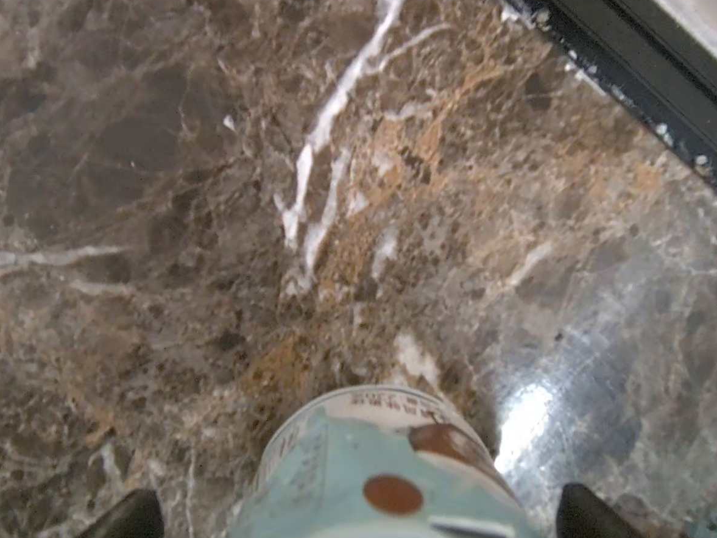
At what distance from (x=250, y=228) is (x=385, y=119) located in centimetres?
4.8

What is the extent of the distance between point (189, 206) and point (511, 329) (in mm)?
98

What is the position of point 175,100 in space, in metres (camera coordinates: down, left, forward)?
(-0.044, 0.051, 0.116)

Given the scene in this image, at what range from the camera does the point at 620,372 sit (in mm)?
119

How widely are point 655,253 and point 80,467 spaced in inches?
6.94

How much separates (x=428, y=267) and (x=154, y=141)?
0.08 m

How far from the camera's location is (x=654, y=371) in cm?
11.9

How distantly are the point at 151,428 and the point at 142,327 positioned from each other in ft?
0.09

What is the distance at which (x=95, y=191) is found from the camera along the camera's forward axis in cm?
11.6

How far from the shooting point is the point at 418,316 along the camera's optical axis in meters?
0.12

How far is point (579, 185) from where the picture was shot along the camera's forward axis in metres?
0.12

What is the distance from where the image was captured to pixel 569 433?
11.9 cm

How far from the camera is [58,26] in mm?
115

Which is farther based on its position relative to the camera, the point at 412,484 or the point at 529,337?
the point at 529,337

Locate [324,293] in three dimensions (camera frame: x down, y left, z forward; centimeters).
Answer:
(0.7, 1.0, 11.7)

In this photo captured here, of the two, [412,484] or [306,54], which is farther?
[306,54]

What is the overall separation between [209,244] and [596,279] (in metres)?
0.11

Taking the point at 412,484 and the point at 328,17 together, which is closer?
the point at 412,484

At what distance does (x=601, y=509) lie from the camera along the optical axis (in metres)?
0.08

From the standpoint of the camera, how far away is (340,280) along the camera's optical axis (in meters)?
0.12

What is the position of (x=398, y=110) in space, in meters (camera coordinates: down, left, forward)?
(-0.042, -0.011, 0.117)
